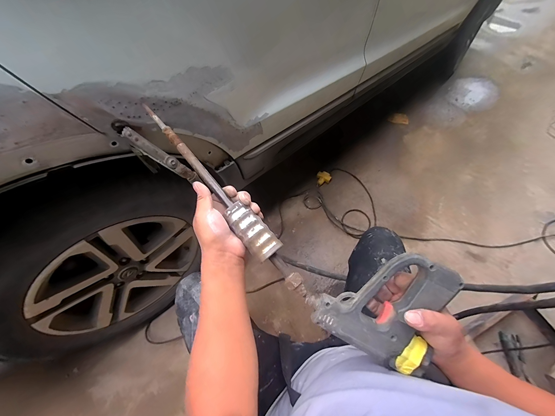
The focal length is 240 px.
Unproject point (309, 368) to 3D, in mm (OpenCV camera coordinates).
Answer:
(63, 314, 468)

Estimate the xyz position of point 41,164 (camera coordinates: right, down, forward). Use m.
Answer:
(-0.388, -0.072, 0.395)

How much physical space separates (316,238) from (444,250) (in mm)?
597

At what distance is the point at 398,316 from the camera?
32.8cm

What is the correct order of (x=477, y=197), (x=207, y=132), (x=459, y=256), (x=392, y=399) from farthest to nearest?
(x=477, y=197) > (x=459, y=256) > (x=207, y=132) > (x=392, y=399)

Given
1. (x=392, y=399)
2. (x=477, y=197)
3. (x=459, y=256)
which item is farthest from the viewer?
(x=477, y=197)

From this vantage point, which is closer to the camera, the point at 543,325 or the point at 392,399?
the point at 392,399

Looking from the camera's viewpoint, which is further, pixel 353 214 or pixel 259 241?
pixel 353 214

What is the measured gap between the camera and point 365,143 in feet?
4.853

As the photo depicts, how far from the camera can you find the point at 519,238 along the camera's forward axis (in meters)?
1.184

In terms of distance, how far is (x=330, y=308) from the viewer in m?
0.348

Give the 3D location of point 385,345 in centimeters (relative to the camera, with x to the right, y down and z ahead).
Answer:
(15.2, 19.4, 33.5)

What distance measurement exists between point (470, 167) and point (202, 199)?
5.288 ft

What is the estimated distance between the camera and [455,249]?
1.119 meters

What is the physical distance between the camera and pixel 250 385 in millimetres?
347

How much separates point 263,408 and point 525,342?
97.1cm

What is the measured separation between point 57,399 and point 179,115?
100.6cm

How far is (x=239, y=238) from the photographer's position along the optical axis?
38.4 centimetres

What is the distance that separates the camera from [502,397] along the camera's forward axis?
0.308m

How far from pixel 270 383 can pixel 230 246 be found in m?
0.323

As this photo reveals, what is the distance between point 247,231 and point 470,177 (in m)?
1.547

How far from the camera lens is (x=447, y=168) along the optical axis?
1.420 metres

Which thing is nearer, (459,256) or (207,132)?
(207,132)
